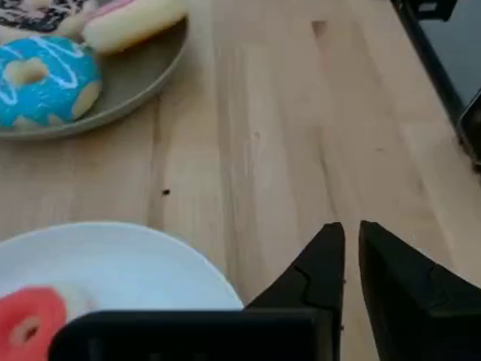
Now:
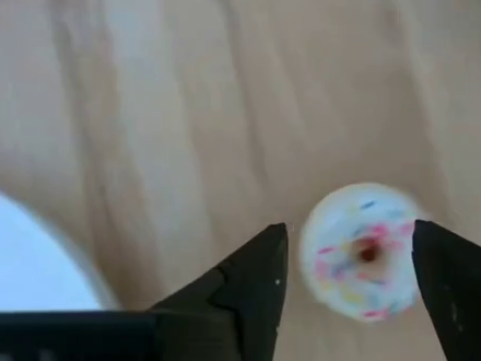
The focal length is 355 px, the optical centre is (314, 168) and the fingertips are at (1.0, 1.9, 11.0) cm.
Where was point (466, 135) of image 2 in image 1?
[470, 253]
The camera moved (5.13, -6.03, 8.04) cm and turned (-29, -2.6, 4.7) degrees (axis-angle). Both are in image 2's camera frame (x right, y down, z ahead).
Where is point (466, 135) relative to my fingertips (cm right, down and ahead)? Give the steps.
Match in image 1: (470, 253)
Lens distortion: small
With the camera's turn undone = (470, 253) rotated by (29, 2.6, -4.7) degrees = (492, 55)
Disparity in y = 55 - 135 = -80 px
Pixels from centre = 55 - 168 = -113 px
Depth = (focal length · move down - pixels from centre · move ahead) / disparity = (355 · (-6.03) - (-113) · 8.04) / (-80) = (-2140.65 - (-908.52)) / (-80) = -1232.13 / (-80) = 15.4 cm
Right of the camera = (x - centre x) · depth / focal length = (466 - 314) · 15.4 / 355 = 6.6 cm
Down from the camera = (y - centre y) · depth / focal length = (135 - 168) · 15.4 / 355 = -1.4 cm
From the fingertips = (right, down, depth) - fingertips = (6.6, -1.4, 15.4) - (1.0, 1.9, 11.0) = (5.6, -3.3, 4.4) cm
If I closed now, would that point be between the fingertips? no
